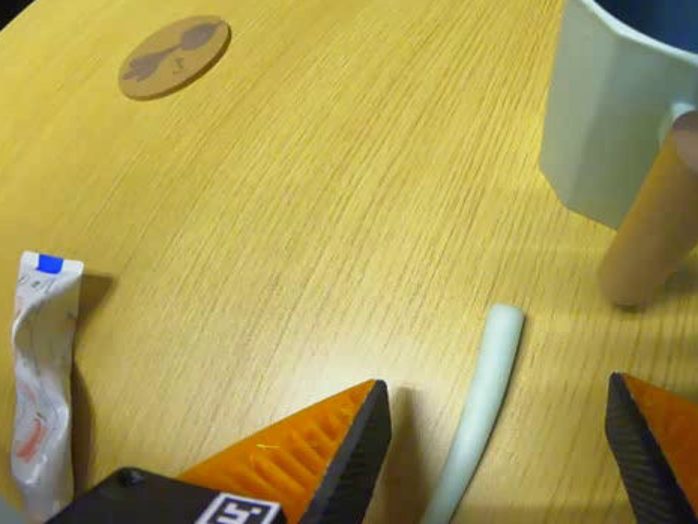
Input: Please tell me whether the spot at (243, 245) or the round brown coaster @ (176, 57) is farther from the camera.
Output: The round brown coaster @ (176, 57)
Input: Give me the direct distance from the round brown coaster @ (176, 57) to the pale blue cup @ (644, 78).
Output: Approximately 27.9 centimeters
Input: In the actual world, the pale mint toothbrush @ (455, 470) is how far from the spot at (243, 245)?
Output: Approximately 13.0 centimeters
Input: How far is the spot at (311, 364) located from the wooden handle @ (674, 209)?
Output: Approximately 13.7 centimeters
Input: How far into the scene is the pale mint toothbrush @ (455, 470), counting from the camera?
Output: Approximately 14.5 centimeters
